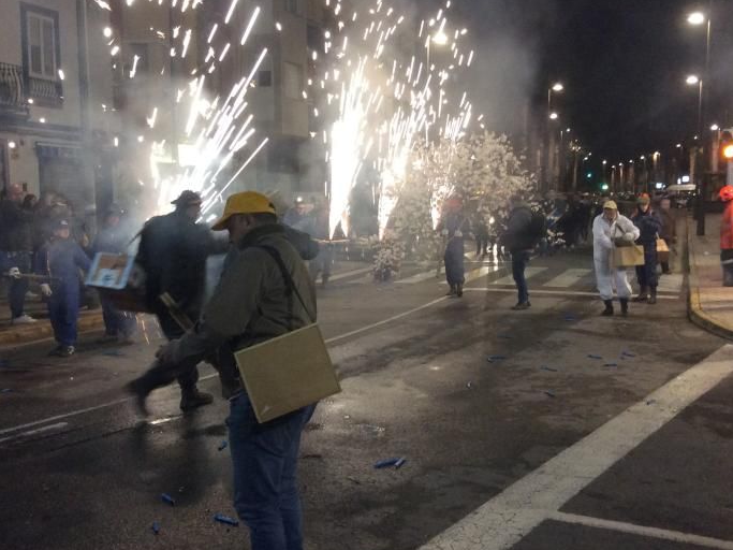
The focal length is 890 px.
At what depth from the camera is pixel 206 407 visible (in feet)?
25.7

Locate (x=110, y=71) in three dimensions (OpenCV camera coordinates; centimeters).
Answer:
(-763, -604, 2676)

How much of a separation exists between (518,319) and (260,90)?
83.5ft

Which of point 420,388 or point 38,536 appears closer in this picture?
point 38,536

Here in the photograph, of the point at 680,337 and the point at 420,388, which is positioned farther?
the point at 680,337

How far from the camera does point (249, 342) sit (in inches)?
151

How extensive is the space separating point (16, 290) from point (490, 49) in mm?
52601

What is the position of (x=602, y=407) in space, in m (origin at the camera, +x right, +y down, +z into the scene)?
(2.07, 1.16, 7.81)

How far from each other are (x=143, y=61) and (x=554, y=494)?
85.7 ft

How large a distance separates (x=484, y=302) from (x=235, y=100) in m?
23.7

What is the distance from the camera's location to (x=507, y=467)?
19.9 feet

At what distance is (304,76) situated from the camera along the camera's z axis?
126 feet

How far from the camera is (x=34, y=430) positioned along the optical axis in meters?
7.11

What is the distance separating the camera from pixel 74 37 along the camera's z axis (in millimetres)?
22728

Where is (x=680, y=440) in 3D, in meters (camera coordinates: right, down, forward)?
(2.37, 1.25, 6.70)

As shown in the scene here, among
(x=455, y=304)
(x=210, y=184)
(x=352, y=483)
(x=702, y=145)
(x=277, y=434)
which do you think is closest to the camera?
(x=277, y=434)

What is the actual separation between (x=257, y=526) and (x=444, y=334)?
8.27 m

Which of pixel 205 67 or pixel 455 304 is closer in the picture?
pixel 455 304

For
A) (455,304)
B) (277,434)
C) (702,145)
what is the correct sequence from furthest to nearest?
(702,145)
(455,304)
(277,434)

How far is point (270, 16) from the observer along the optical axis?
118ft

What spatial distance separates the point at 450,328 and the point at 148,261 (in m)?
6.00

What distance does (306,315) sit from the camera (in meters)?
3.92

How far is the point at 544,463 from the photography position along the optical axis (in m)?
6.16
